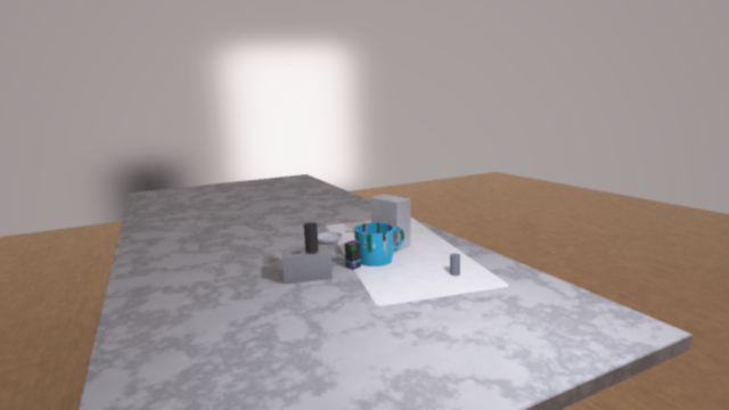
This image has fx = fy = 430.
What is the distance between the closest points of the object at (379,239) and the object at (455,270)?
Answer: 142 millimetres
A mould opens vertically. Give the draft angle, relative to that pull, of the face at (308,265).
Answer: 0°
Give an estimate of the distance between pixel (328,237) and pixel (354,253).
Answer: 250 millimetres
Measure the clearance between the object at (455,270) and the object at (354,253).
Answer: 202 millimetres
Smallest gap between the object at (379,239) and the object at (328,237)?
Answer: 119 millimetres
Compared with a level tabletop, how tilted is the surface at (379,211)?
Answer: 90°
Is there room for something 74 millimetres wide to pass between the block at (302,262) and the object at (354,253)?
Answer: no
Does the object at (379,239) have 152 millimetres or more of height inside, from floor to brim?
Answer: no
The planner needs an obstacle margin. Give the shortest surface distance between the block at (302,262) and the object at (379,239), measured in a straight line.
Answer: 70 millimetres
